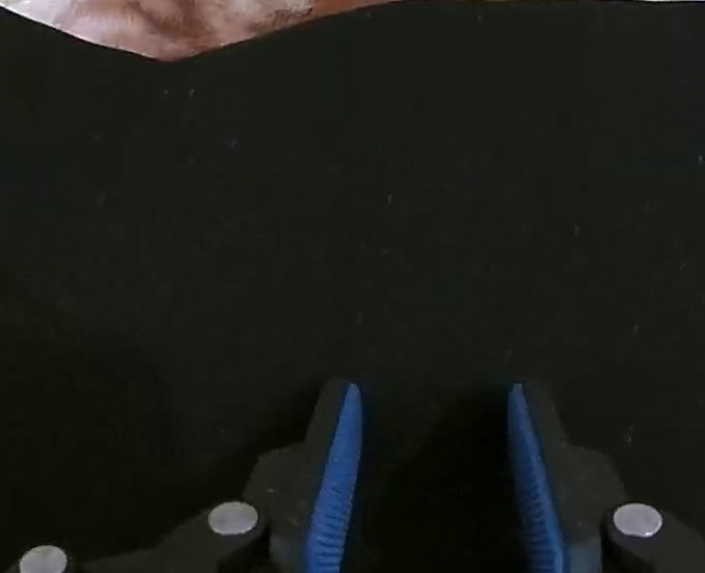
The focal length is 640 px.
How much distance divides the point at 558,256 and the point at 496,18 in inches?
3.58

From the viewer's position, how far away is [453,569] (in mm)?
114

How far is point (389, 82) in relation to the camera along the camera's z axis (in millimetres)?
176

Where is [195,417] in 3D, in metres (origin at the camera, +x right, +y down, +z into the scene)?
(-0.032, 0.027, 0.127)

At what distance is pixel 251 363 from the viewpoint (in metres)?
0.13

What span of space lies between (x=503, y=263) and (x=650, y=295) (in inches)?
1.48

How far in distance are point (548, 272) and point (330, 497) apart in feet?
0.26

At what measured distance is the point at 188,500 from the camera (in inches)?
4.69

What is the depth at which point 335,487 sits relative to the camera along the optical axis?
0.10 metres

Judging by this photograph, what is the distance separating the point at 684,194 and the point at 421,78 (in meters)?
0.08

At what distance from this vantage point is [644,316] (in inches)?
5.49

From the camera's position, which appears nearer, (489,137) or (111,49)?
(489,137)

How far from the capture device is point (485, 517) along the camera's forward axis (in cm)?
11.9

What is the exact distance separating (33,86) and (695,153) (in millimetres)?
198

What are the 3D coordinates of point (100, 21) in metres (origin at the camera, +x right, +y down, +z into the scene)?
(-0.093, -0.092, 0.202)

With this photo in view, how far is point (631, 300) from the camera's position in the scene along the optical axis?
142 mm

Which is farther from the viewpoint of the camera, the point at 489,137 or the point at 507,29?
the point at 507,29

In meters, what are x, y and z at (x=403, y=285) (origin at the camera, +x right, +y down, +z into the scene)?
(0.011, 0.000, 0.144)

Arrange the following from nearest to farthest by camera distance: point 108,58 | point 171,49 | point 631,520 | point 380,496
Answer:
1. point 631,520
2. point 380,496
3. point 108,58
4. point 171,49

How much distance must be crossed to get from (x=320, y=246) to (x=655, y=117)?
0.11 m

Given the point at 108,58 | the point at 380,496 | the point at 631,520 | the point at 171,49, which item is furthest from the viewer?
the point at 171,49

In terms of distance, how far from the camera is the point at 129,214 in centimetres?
15.1

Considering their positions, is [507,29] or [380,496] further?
[507,29]
